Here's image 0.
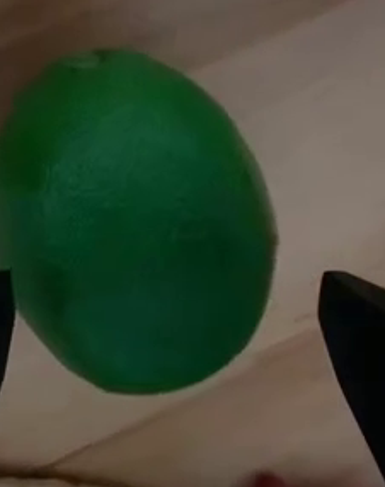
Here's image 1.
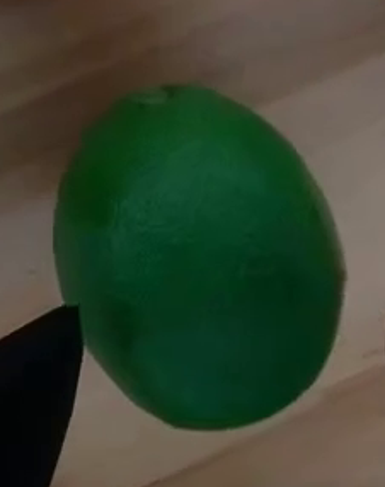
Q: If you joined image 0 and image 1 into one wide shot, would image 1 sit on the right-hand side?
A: no
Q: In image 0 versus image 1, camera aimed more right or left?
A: right
